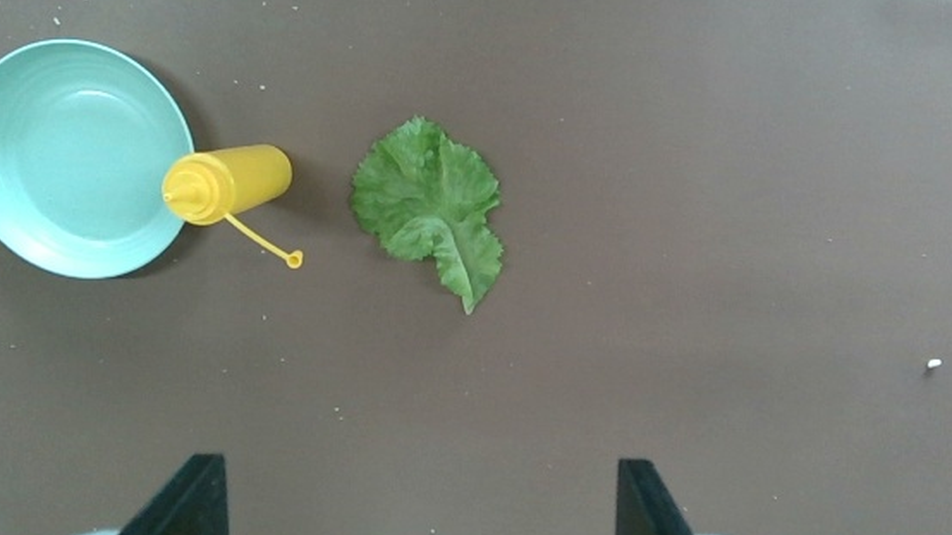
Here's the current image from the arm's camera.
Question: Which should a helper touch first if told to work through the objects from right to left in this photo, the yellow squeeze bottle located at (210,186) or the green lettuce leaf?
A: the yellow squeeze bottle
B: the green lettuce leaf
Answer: B

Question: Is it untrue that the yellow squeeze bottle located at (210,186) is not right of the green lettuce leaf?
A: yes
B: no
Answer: B

